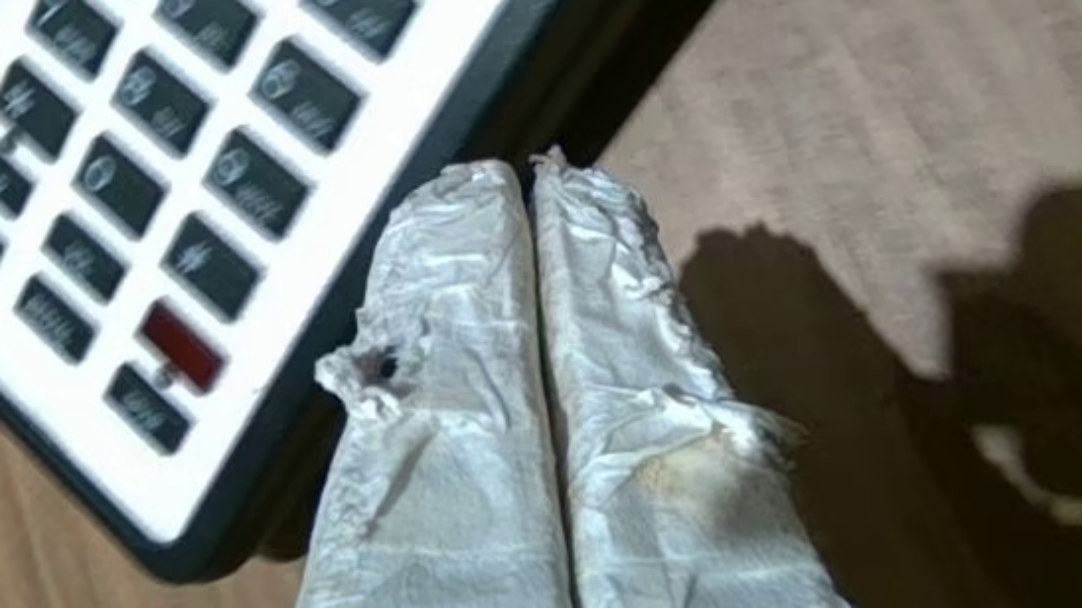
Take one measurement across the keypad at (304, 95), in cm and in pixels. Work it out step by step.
True size ≈ 1.4 cm
Opposite edges: (267, 65), (344, 127)
Size in pixels = √((344 − 267)² + (127 − 65)²) = 99 px
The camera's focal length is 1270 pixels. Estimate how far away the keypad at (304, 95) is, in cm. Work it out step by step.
Distance = focal length × true size ÷ size in pixels = 1270 × 1.4 ÷ 99 = 18.0 cm
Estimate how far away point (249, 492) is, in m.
0.19
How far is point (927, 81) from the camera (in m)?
0.18
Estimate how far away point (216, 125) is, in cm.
18.2
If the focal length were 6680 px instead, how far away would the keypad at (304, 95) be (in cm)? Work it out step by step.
Distance = focal length × true size ÷ size in pixels = 6680 × 1.4 ÷ 99 = 94.5 cm
